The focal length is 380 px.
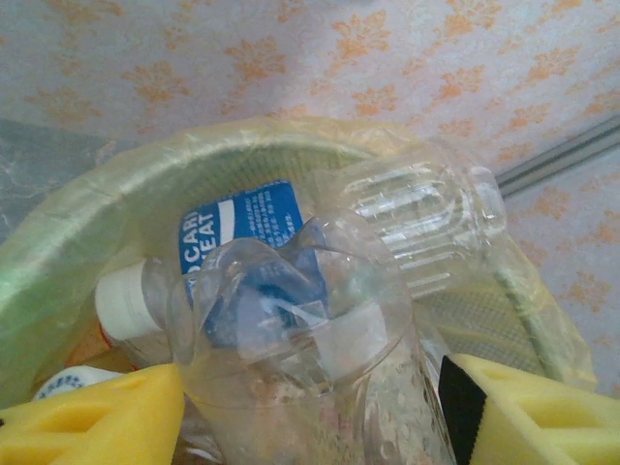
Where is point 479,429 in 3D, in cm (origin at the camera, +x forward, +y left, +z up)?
(7.0, -3.2, -3.6)

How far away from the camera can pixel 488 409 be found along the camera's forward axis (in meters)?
0.067

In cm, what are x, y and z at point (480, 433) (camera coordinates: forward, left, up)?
(6.9, -3.2, -3.7)

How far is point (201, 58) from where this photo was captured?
1.081 feet

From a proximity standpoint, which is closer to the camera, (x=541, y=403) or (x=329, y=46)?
(x=541, y=403)

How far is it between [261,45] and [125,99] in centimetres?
14.2

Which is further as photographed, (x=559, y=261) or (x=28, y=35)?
(x=559, y=261)

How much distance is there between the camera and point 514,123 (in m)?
0.501

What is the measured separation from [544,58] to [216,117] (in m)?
0.349

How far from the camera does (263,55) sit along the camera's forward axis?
1.106 feet

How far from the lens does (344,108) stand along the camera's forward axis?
0.424 meters

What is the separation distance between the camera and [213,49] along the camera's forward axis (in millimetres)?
324

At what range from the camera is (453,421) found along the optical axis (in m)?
0.082

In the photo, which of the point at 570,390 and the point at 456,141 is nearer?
the point at 570,390

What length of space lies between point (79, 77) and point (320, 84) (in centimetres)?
21.8

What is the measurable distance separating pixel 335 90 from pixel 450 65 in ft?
0.388

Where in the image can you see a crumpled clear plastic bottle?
(300,329)

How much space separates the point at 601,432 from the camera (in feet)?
0.190
